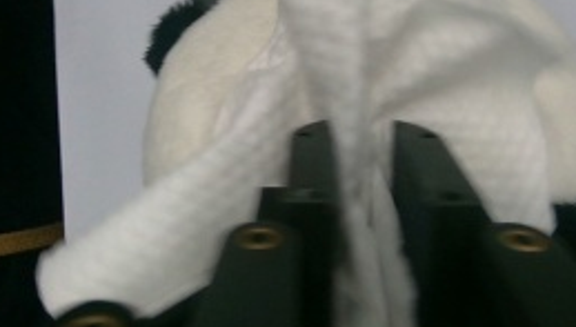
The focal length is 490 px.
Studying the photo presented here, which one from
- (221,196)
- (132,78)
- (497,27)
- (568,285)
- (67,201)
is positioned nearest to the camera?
(568,285)

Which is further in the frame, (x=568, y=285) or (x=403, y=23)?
(x=403, y=23)

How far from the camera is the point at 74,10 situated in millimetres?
233

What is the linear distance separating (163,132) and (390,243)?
66mm

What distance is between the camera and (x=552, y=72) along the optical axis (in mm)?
130

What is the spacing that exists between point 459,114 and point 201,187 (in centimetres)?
6.3

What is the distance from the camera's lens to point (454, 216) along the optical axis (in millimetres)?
73

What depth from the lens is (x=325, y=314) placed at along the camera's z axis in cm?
7.7

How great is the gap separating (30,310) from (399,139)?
26.4 cm

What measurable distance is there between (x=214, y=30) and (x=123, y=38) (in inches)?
4.46

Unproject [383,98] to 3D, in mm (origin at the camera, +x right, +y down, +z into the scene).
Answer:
(23, -16, 115)

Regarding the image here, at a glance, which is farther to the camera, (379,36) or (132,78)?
(132,78)

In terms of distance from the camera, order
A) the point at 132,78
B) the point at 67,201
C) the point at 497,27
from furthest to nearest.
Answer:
the point at 132,78 > the point at 67,201 > the point at 497,27

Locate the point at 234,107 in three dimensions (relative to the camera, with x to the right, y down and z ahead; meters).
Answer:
(-0.013, -0.014, 0.118)

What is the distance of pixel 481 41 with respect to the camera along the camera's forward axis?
0.386 ft

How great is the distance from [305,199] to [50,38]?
1.028ft

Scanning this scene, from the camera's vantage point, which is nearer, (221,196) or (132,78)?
(221,196)

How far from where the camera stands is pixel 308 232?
0.07m

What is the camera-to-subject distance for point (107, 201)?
0.670 feet

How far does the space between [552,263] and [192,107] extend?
89mm

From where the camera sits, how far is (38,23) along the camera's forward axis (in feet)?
1.09

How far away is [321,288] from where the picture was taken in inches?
3.00

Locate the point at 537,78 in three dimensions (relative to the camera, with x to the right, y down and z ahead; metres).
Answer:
(0.068, -0.023, 0.127)
